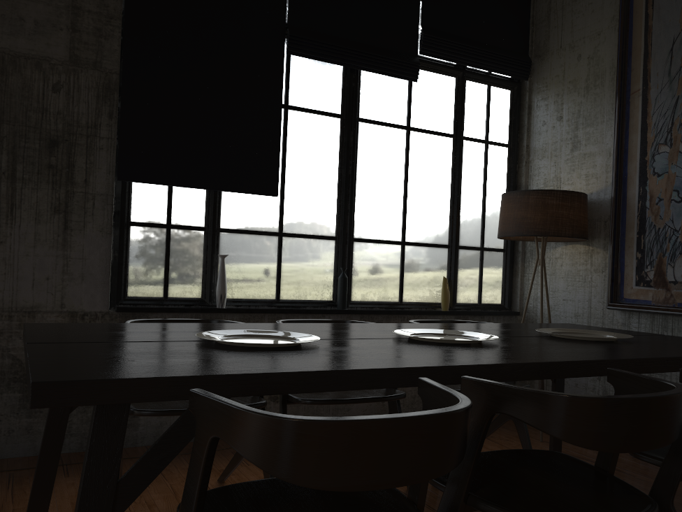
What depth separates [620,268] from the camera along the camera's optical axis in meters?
5.06

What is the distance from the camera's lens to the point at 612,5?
17.6ft

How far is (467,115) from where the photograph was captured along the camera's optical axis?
5.92 metres

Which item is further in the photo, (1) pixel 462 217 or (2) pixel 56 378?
(1) pixel 462 217

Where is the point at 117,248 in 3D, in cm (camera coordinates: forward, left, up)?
(442, 160, 5)

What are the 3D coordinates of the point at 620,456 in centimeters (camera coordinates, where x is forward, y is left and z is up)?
(470, -213, -153)

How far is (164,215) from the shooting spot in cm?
461

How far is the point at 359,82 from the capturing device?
536 cm

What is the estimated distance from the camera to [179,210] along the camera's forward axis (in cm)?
466

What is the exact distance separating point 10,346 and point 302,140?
2.64 metres

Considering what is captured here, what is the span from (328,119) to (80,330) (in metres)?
3.06

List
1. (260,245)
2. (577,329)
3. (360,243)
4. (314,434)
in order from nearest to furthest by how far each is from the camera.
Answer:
(314,434) → (577,329) → (260,245) → (360,243)

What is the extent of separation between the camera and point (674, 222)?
468 cm

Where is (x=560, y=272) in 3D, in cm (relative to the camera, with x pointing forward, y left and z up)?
(571, -202, -15)

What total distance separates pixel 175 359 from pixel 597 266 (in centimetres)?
431

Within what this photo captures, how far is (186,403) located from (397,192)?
302cm

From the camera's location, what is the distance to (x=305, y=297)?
5132 millimetres

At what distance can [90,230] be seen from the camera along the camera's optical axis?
4.27m

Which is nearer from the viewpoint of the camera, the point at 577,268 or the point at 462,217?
the point at 577,268

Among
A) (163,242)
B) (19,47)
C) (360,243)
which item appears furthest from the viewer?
(360,243)

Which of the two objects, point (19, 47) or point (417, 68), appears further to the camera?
point (417, 68)

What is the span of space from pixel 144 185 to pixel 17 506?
227 centimetres

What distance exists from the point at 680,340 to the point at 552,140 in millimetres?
2745
